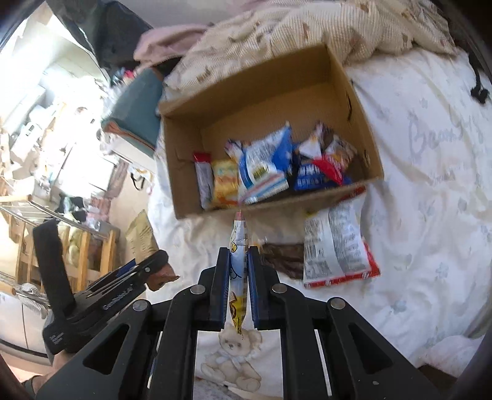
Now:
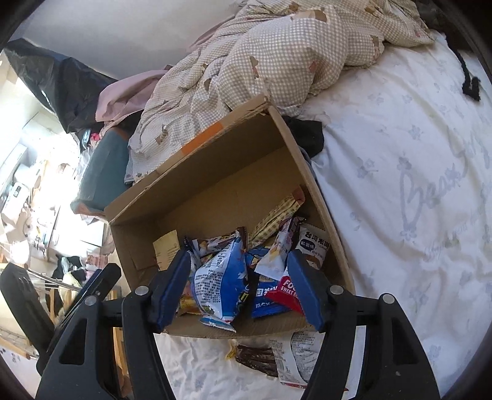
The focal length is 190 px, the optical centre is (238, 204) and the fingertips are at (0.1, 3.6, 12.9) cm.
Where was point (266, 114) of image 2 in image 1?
[324, 47]
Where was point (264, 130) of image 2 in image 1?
[315, 62]
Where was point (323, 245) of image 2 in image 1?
[352, 148]
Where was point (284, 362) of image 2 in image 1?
[318, 245]
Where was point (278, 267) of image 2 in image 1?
[317, 150]
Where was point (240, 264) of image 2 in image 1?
[288, 145]
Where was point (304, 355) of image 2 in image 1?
[342, 223]
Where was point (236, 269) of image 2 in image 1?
[285, 147]
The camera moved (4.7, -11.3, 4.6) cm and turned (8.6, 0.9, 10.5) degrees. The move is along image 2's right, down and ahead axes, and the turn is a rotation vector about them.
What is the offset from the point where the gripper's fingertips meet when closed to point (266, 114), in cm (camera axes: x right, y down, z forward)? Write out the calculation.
Match in image 1: (324, 47)
Lens distortion: too large to triangulate
Depth ≈ 14.1 cm
Right of the camera ≈ 2.3 cm
Down from the camera ≈ -7.3 cm
Offset = (right, down, depth) - fingertips = (2.3, -7.3, 14.1) - (0.1, 3.6, 12.9) = (2.2, -10.9, 1.2) cm
Would closing now pinch that exact spot? no
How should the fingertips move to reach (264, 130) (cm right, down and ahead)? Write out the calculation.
Match in image 1: (315, 62)
Lens distortion: too large to triangulate
Depth ≈ 17.1 cm
Right of the camera ≈ 2.5 cm
Down from the camera ≈ -7.0 cm
Offset = (right, down, depth) - fingertips = (2.5, -7.0, 17.1) - (0.1, 3.6, 12.9) = (2.4, -10.6, 4.2) cm
Would closing now pinch that exact spot? no
